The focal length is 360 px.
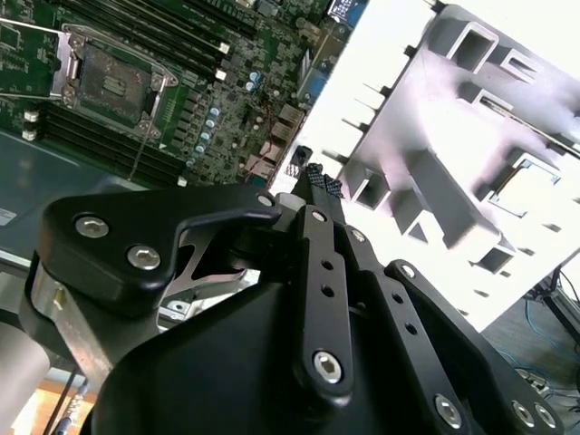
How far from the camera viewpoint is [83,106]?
1.098ft

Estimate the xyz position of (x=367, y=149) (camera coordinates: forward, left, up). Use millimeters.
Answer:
(368, -81, 67)

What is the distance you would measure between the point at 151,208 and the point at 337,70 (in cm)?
12.4

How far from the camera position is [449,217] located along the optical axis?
0.917ft

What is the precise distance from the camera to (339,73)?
0.174 m

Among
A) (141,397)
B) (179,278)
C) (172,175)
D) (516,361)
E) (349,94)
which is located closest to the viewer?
(141,397)

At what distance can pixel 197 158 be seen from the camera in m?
0.361

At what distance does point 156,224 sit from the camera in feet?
0.272

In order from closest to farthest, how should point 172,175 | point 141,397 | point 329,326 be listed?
point 141,397 < point 329,326 < point 172,175

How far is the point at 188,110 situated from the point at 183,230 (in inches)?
10.79

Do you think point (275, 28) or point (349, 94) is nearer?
point (349, 94)

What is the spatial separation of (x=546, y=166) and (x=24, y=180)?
1.614ft

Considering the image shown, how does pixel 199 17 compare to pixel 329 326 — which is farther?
pixel 199 17

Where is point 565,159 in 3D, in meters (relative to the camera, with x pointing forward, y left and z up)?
(0.362, -0.283, 0.057)

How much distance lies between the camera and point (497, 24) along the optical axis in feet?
0.990

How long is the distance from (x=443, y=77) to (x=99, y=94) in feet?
1.040

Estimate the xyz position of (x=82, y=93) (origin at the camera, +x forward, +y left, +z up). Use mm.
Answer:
(327, 190, 112)

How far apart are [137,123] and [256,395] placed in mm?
337

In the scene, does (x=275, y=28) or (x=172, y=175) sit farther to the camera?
(x=172, y=175)

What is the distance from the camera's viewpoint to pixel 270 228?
0.110 m

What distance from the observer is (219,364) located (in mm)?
62

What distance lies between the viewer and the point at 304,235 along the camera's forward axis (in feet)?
0.335

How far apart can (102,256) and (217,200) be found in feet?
0.127
